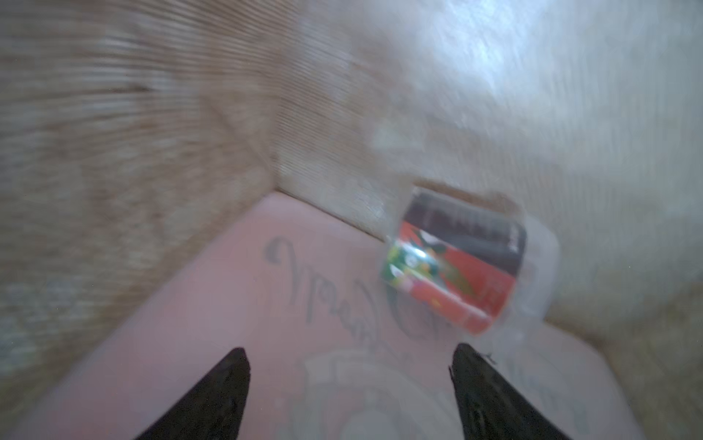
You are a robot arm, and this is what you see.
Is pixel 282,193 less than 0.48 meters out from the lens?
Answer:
Yes
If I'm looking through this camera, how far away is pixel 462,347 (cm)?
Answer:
Somewhere near 9.1 centimeters.
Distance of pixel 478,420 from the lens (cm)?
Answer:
Roughly 7.9 centimeters from the viewpoint.
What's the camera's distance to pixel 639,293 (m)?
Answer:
0.186 meters or so.
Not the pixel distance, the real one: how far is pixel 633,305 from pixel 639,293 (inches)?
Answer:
Approximately 0.4 inches.
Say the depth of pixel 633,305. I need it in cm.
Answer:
The depth is 18.4 centimeters.
